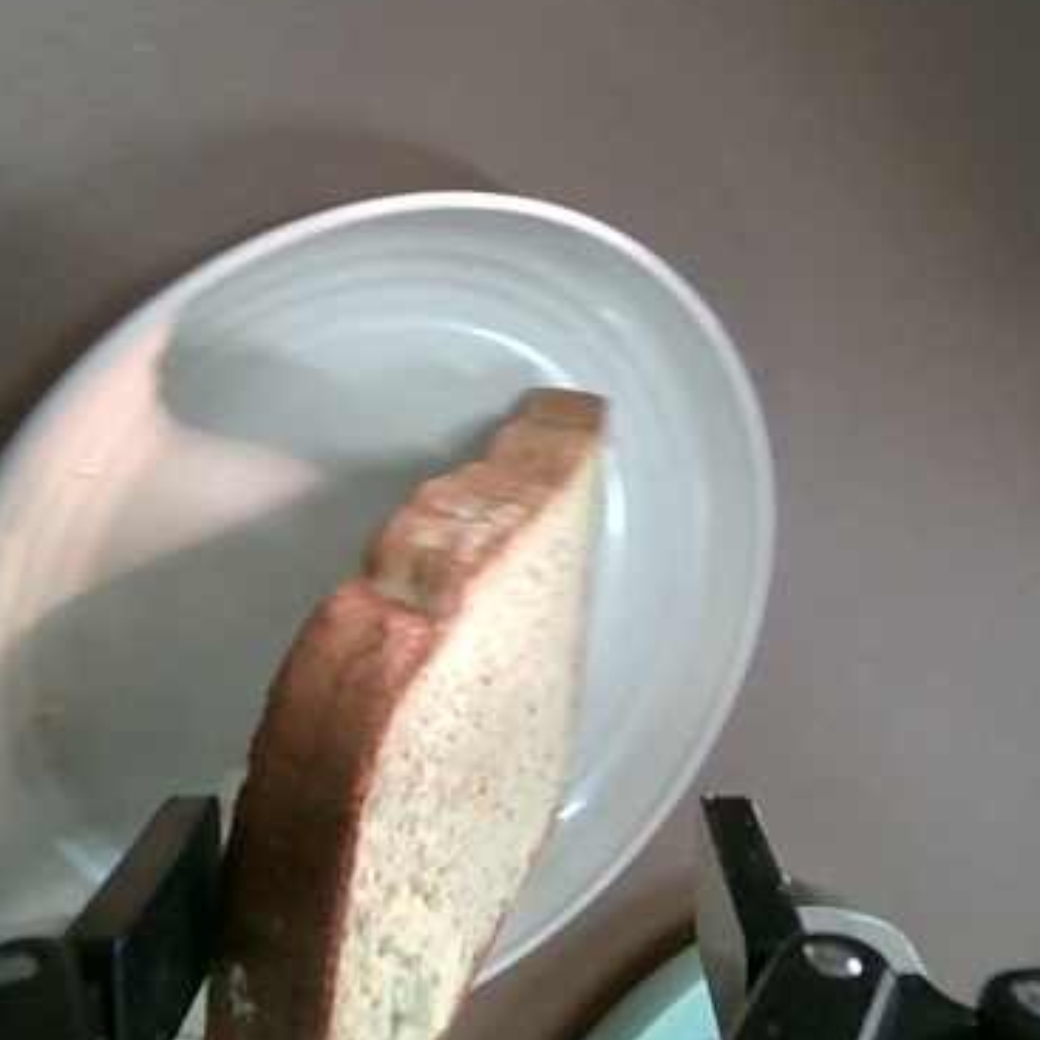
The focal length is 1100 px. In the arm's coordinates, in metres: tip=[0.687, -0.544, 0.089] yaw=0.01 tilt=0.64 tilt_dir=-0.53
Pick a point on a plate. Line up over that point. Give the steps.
Plate: at (208, 471)
Going straight down, the gripper lands at: (447, 827)
Offset right in the picture ≈ -0.005 m
Offset up in the picture ≈ 0.027 m
Picture right, in the arm's axes = (cos(yaw), sin(yaw)) = (cos(0.01), sin(0.01)) = (1.000, 0.010)
Picture up, in the arm's axes = (-sin(yaw), cos(yaw)) = (-0.010, 1.000)
Move = offset right · picture right + offset up · picture up = -0.005 · (1.000, 0.010) + 0.027 · (-0.010, 1.000) = (-0.005, 0.027) m
Target = tip + move = (0.687, -0.544) + (-0.005, 0.027) = (0.682, -0.517) m
Length of the move = √((-0.005)² + 0.027²) = 0.027 m
Already lined up (within 0.02 m)? 0.027 ≥ 0.02, so no
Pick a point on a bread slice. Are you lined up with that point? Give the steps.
Bread slice: at (415, 741)
Going straight down, the gripper lands at: (447, 827)
Offset right in the picture ≈ -0.006 m
Offset up in the picture ≈ 0.022 m
Picture right, in the arm's axes = (cos(yaw), sin(yaw)) = (cos(0.01), sin(0.01)) = (1.000, 0.010)
Picture up, in the arm's axes = (-sin(yaw), cos(yaw)) = (-0.010, 1.000)
Move = offset right · picture right + offset up · picture up = -0.006 · (1.000, 0.010) + 0.022 · (-0.010, 1.000) = (-0.006, 0.022) m
Target = tip + move = (0.687, -0.544) + (-0.006, 0.022) = (0.681, -0.522) m
Length of the move = √((-0.006)² + 0.022²) = 0.023 m
Lined up (within 0.02 m)? 0.023 ≥ 0.02, so no
